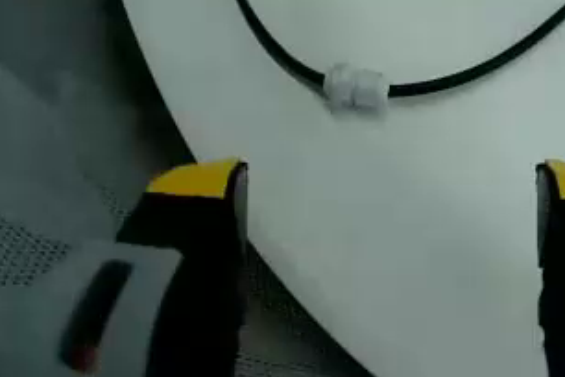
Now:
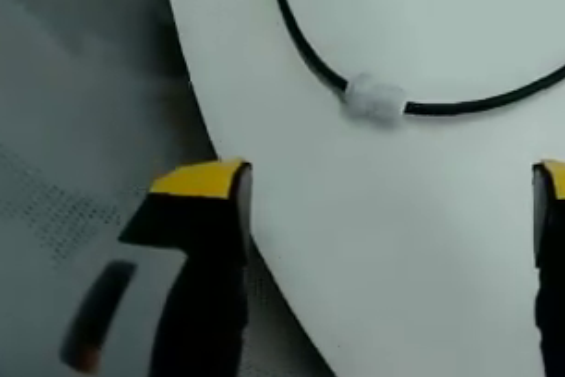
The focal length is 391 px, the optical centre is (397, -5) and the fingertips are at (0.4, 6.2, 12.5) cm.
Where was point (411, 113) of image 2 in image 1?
[395, 96]
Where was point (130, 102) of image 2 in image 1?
[96, 137]
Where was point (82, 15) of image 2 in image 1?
[40, 54]
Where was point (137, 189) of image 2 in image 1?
[120, 209]
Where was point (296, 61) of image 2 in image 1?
[269, 63]
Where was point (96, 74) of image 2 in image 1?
[62, 112]
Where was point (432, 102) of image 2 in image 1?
[414, 82]
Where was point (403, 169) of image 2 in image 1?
[394, 156]
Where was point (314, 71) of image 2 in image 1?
[288, 70]
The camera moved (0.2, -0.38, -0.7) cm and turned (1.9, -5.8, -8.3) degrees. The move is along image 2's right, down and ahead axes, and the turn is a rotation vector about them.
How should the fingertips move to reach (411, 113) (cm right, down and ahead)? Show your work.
Same point in image 1: (395, 96)
Lens distortion: small
With the camera's turn undone = (395, 96) rotated by (-1.9, 5.8, 8.3) degrees = (419, 112)
Shift in x = 419 − 411 = 8 px, too small to triangulate
Depth by eye ≈ 20.5 cm
Right of the camera ≈ 0.8 cm
Down from the camera ≈ 6.4 cm
From the fingertips = (right, down, depth) − fingertips = (0.8, 6.4, 20.5) − (0.4, 6.2, 12.5) = (0.4, 0.2, 8.0) cm
Between the fingers? no
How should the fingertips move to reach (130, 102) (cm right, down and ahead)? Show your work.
Same point in image 1: (96, 137)
Lens distortion: too large to triangulate
Depth by eye ≈ 20.0 cm
Right of the camera ≈ -17.1 cm
Down from the camera ≈ 6.8 cm
From the fingertips = (right, down, depth) − fingertips = (-17.1, 6.8, 20.0) − (0.4, 6.2, 12.5) = (-17.5, 0.6, 7.5) cm
Between the fingers? no
